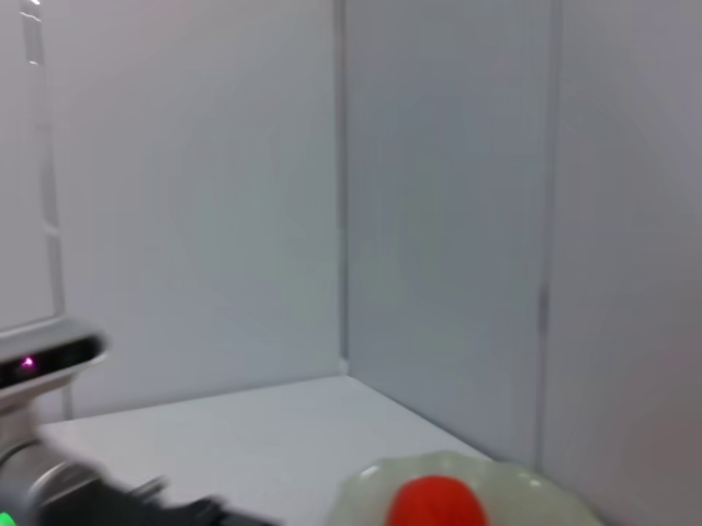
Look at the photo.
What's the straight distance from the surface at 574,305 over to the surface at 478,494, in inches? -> 8.1 in
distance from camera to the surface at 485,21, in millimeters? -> 730 mm
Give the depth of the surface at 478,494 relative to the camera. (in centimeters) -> 62.4 cm
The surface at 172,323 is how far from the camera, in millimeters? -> 933 mm
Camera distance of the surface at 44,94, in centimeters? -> 80.6 cm
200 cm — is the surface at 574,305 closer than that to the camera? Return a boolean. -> True
